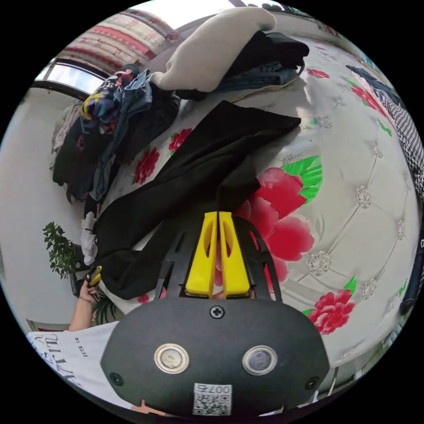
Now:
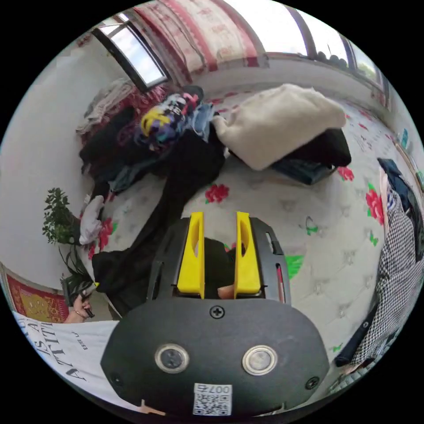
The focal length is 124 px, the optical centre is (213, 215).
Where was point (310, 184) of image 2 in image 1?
[280, 84]
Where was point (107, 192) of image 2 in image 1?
[95, 206]
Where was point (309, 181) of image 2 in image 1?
[277, 80]
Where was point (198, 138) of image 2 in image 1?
[139, 97]
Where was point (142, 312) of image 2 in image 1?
on the gripper
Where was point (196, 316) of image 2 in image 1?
on the gripper
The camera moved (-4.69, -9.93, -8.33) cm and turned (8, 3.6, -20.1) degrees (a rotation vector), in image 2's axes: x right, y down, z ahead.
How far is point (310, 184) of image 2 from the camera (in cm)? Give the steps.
Same point in image 1: (280, 84)
Lens distortion: too large to triangulate
Depth ≈ 26.2 cm
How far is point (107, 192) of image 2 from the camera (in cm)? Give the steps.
Same point in image 1: (95, 206)
Lens distortion: too large to triangulate
Depth ≈ 66.5 cm
